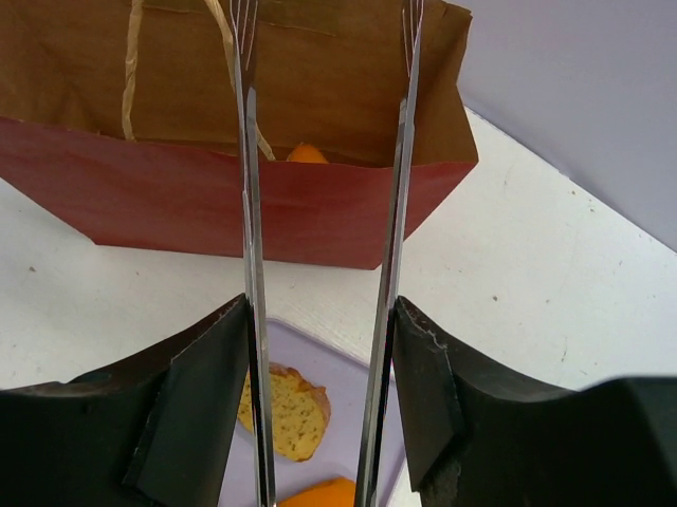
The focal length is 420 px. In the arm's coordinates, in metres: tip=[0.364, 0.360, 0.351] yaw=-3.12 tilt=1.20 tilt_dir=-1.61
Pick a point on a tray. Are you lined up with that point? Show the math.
Tray: pixel (323, 364)
Going straight down, the gripper lands at: (288, 361)
Offset right in the picture ≈ 0.038 m
Offset up in the picture ≈ -0.003 m
Picture right, in the arm's axes = (cos(yaw), sin(yaw)) = (cos(-3.12), sin(-3.12)) = (-1.000, -0.022)
Picture up, in the arm's axes = (-sin(yaw), cos(yaw)) = (0.022, -1.000)
Move = offset right × picture right + offset up × picture up = 0.038 × (-1.000, -0.022) + (-0.003) × (0.022, -1.000) = (-0.038, 0.002) m
Goal = tip + move = (0.364, 0.360) + (-0.038, 0.002) = (0.326, 0.362) m
Distance to move = √((-0.038)² + 0.002²) = 0.038 m
Lined up (within 0.02 m)? 0.038 ≥ 0.02, so no
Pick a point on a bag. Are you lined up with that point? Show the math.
Bag: pixel (161, 190)
Going straight down, the gripper lands at: (288, 361)
Offset right in the picture ≈ -0.101 m
Offset up in the picture ≈ 0.103 m
Picture right, in the arm's axes = (cos(yaw), sin(yaw)) = (cos(-3.12), sin(-3.12)) = (-1.000, -0.022)
Picture up, in the arm's axes = (-sin(yaw), cos(yaw)) = (0.022, -1.000)
Move = offset right × picture right + offset up × picture up = -0.101 × (-1.000, -0.022) + 0.103 × (0.022, -1.000) = (0.103, -0.101) m
Goal = tip + move = (0.364, 0.360) + (0.103, -0.101) = (0.467, 0.259) m
Distance to move = √(0.103² + (-0.101)²) = 0.144 m
Lined up (within 0.02 m)? 0.144 ≥ 0.02, so no
